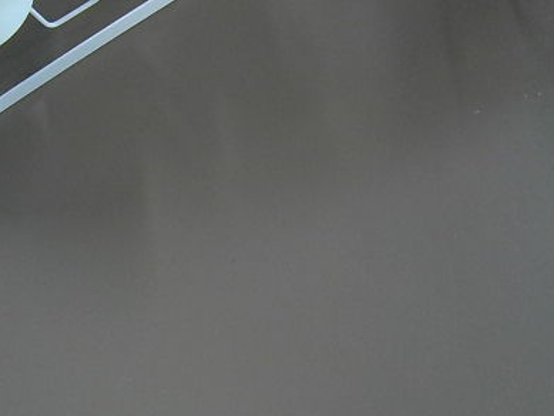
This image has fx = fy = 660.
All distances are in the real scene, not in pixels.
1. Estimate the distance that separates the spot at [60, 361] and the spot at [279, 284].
approx 14.9 centimetres
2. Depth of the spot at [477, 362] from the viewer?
I'd estimate 39.7 centimetres.
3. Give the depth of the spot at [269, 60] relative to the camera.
It's roughly 44.4 centimetres from the lens.
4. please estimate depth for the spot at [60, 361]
I'd say 41.4 centimetres.
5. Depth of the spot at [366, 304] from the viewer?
The camera is 40.8 centimetres from the spot at [366, 304].
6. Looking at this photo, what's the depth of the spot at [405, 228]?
That's 41.6 centimetres.
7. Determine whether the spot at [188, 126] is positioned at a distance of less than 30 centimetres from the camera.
No
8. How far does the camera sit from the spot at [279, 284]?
That's 41.4 centimetres.
